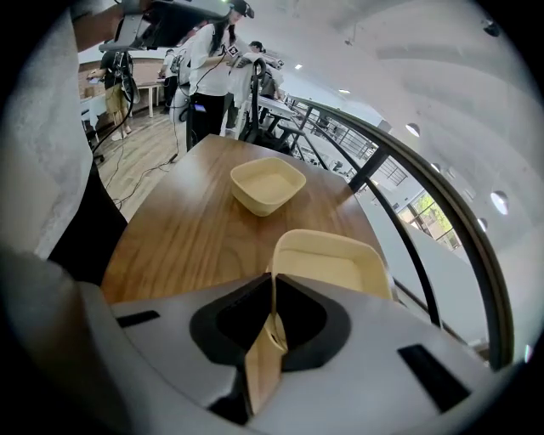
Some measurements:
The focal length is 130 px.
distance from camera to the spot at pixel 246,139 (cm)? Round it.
~106 centimeters
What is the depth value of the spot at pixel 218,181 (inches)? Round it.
~10 inches
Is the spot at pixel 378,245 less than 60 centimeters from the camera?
yes
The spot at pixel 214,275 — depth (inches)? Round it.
~6 inches
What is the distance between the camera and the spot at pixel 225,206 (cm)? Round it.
~23 centimeters
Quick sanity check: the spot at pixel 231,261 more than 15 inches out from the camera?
no
